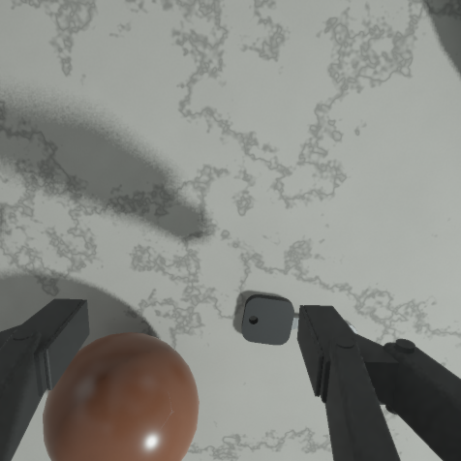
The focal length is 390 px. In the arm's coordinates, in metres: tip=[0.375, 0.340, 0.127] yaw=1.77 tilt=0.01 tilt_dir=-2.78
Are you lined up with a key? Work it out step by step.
Key: pixel (270, 320)
Where the gripper would land: (202, 273)
Gap right in the picture ≈ 0.030 m
Gap up in the picture ≈ -0.019 m
Picture right, in the arm's axes = (cos(yaw), sin(yaw)) = (cos(1.77), sin(1.77)) = (-0.198, 0.980)
Picture up, in the arm's axes = (-sin(yaw), cos(yaw)) = (-0.980, -0.198)
Move = gap right · picture right + gap up · picture up = 0.030 · (-0.198, 0.980) + (-0.019) · (-0.980, -0.198) = (0.013, 0.033) m
Target = tip + move = (0.375, 0.340) + (0.013, 0.033) = (0.388, 0.373) m
Length of the move = √(0.013² + 0.033²) = 0.035 m
Lined up (within 0.02 m)? 0.035 ≥ 0.02, so no
